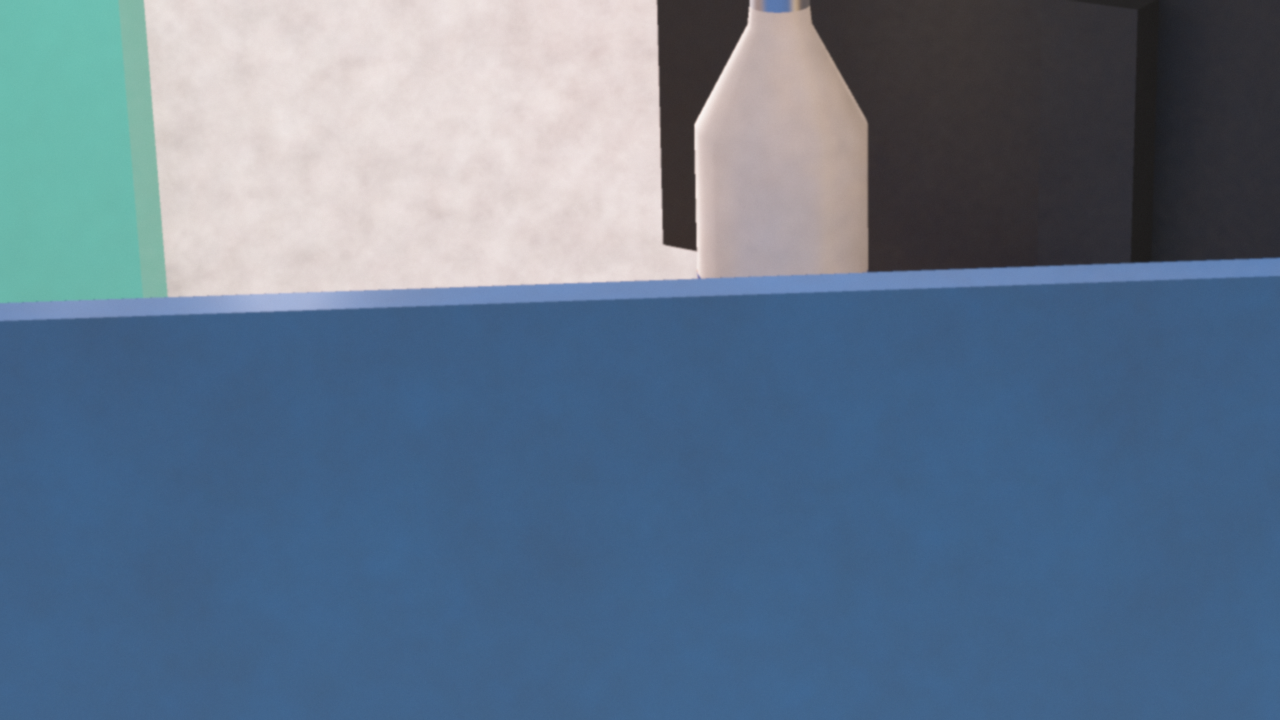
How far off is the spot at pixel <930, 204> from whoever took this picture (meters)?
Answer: 1.83 m
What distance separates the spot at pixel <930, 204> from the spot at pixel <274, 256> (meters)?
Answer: 2.61 m
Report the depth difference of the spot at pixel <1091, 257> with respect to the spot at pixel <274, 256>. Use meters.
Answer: -2.61 m
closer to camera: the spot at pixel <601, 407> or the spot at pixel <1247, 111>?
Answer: The spot at pixel <601, 407>
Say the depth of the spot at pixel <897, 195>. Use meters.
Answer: 1.85 m
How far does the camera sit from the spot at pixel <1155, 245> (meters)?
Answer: 1.76 m
